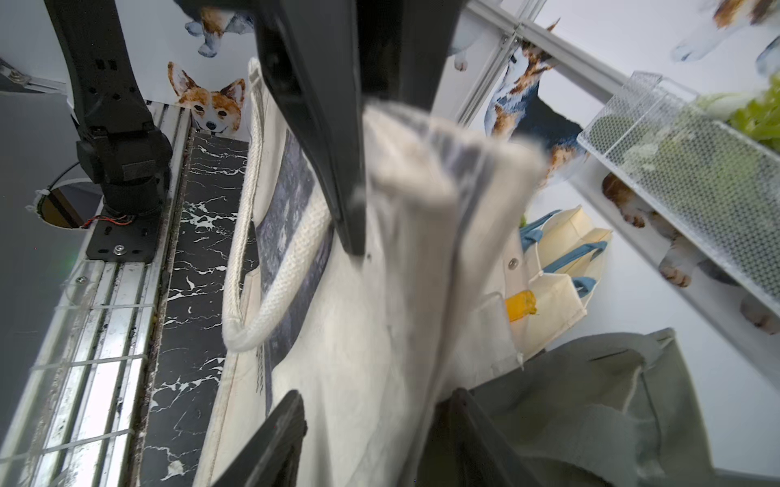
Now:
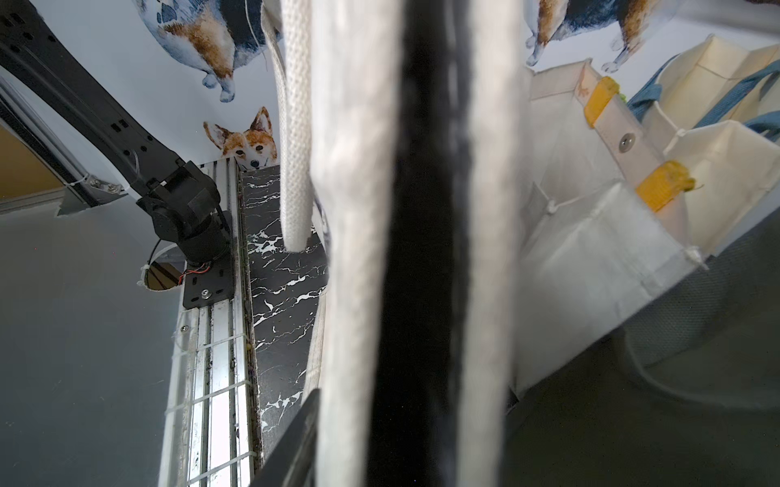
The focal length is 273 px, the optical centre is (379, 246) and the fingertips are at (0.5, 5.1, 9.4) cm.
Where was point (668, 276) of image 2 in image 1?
[505, 367]
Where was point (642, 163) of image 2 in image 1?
[516, 283]
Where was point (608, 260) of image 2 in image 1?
[478, 344]
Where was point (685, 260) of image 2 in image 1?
[515, 360]
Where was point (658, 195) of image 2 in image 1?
[516, 310]
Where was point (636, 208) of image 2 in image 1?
[503, 316]
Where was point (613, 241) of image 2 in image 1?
[484, 332]
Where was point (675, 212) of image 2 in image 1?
[521, 326]
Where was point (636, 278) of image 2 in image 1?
[490, 361]
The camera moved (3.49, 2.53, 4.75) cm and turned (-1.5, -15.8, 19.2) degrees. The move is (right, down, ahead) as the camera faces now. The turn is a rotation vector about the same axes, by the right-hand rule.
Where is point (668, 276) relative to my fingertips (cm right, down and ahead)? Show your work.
Match in image 1: (505, 367)
Lens distortion: small, but non-square pixels can throw off triangulation
Estimated depth ≈ 15.2 cm
Right of the camera ≈ 16.2 cm
Down from the camera ≈ 1.5 cm
Offset = (right, down, depth) − fingertips = (16.2, 1.5, 15.2) − (0.5, 5.1, 9.4) = (15.7, -3.6, 5.8) cm
Between the fingers? no
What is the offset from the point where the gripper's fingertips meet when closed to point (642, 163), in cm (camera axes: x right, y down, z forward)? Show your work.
Match in image 1: (516, 283)
Lens distortion: small, but non-square pixels can throw off triangulation
Estimated depth ≈ 21.9 cm
Right of the camera ≈ 21.2 cm
Down from the camera ≈ -6.3 cm
Offset = (right, down, depth) − fingertips = (21.2, -6.3, 21.9) − (0.5, 5.1, 9.4) = (20.7, -11.4, 12.5) cm
Between the fingers? no
